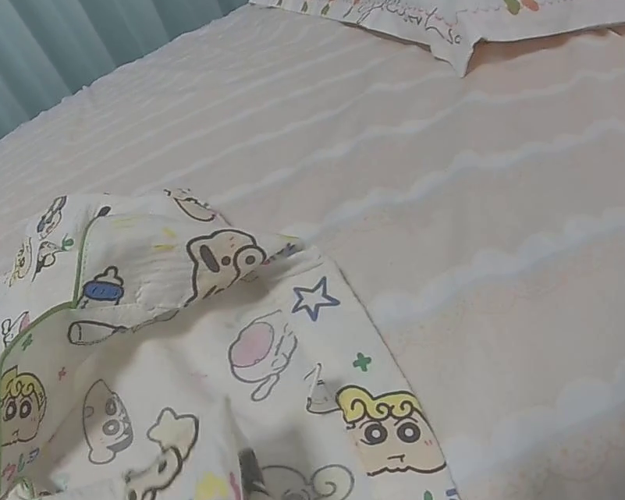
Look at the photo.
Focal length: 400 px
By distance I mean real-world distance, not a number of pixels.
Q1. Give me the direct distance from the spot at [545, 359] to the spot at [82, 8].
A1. 60.9 inches.

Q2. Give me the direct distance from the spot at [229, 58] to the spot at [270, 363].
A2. 23.4 inches.

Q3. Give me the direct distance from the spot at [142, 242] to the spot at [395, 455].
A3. 5.4 inches.

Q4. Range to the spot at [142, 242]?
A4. 6.8 inches.

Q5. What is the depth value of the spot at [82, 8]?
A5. 45.2 inches.

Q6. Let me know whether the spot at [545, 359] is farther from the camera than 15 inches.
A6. No.

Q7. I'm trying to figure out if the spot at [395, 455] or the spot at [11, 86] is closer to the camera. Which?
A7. The spot at [395, 455].

